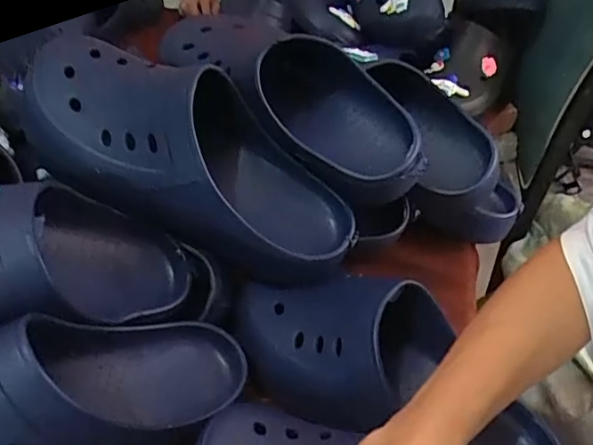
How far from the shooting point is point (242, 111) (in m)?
0.460

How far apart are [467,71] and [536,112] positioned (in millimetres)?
195

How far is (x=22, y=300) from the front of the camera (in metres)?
0.336

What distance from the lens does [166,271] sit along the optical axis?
47.4cm

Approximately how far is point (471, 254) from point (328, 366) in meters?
0.281

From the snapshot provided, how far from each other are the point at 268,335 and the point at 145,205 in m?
0.146

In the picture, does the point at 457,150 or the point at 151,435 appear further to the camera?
the point at 457,150

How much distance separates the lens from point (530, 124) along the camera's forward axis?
98.4 centimetres

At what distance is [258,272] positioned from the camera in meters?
0.465

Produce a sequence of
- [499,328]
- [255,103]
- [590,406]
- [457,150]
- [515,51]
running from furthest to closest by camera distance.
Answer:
[515,51] > [590,406] > [457,150] > [255,103] > [499,328]

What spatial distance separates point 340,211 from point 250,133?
0.331 feet

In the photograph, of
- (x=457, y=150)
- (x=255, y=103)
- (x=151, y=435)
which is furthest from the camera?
(x=457, y=150)

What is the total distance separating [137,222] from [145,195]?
1.19 inches

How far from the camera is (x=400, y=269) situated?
1.976 ft

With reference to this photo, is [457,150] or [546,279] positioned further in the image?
[457,150]

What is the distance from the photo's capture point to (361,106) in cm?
48.0

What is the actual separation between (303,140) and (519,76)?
1.979 feet

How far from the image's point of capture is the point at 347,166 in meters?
0.445

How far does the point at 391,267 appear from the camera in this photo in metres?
0.605

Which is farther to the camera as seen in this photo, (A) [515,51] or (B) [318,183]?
(A) [515,51]

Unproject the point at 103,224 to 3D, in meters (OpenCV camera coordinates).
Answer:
(-0.158, 0.002, 0.458)

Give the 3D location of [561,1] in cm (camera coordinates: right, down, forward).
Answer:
(39.4, -32.9, 82.8)

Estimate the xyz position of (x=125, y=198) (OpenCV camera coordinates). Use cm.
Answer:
(-13.8, -2.0, 44.8)
